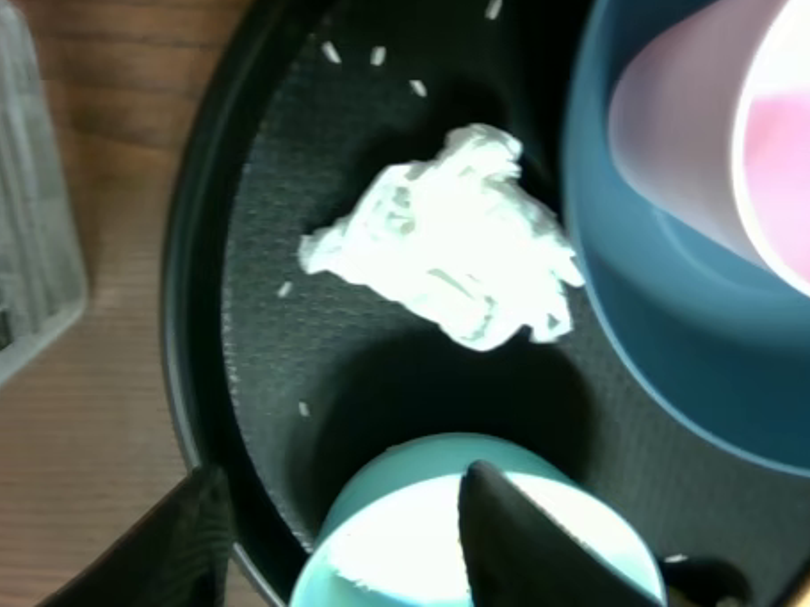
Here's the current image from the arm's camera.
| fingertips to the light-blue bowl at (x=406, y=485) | 3.3 inches |
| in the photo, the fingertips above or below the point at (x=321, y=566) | above |
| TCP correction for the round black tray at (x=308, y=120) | 0.4 inches to the left, 1.5 inches up |
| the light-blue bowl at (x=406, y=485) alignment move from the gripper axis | 0.8 inches to the right, 2.3 inches down |
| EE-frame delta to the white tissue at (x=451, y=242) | 1.3 inches to the right, 0.3 inches up, 3.6 inches forward |
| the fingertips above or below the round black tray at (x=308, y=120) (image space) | below |
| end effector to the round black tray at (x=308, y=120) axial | 4.7 inches |
